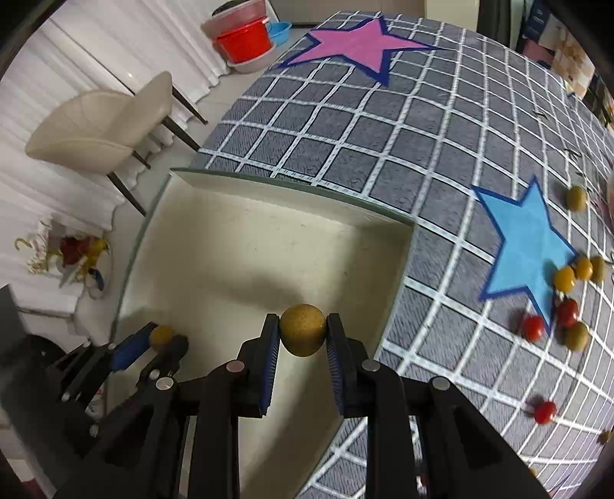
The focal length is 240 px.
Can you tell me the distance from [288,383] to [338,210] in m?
0.121

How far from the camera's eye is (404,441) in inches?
1.62

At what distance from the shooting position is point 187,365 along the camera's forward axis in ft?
0.557

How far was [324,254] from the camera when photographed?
162 millimetres

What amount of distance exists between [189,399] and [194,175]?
0.179m

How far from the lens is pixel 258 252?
176mm

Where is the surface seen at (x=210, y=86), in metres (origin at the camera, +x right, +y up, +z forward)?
(-0.603, 1.165, 1.167)

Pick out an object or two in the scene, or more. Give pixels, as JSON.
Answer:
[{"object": "blue star", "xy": [526, 246]}]

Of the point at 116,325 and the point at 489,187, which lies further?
the point at 116,325

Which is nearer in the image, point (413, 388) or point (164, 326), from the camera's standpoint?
point (413, 388)

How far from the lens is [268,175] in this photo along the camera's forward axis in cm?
19.3

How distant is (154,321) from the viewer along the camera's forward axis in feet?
0.623

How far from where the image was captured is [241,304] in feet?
0.555

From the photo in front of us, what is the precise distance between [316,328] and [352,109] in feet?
0.645

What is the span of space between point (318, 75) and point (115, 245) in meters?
1.453

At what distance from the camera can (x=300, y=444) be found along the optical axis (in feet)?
0.439

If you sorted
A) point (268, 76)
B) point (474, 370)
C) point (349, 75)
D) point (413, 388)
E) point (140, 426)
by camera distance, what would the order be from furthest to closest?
point (268, 76)
point (349, 75)
point (474, 370)
point (413, 388)
point (140, 426)

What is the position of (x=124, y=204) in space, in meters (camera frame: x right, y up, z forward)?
(-1.116, 0.364, 1.160)
